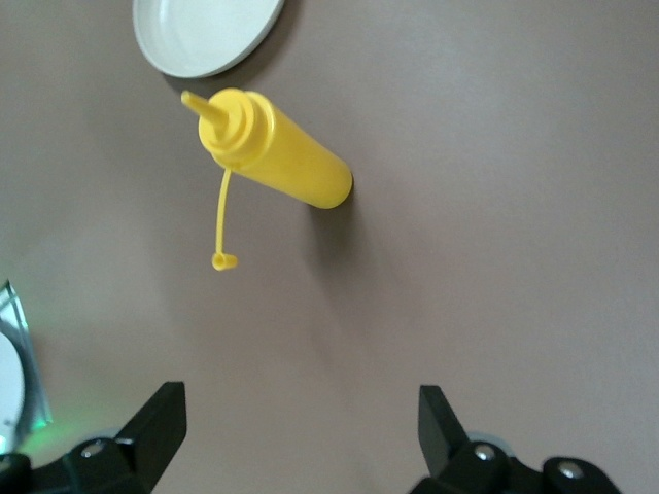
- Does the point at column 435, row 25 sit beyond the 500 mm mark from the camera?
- no
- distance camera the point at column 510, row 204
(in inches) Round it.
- 12 in
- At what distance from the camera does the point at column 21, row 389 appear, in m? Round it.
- 0.48 m
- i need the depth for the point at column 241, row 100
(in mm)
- 219 mm
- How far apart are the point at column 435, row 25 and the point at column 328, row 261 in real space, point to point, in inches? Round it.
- 9 in
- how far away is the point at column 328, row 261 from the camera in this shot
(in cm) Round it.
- 34 cm
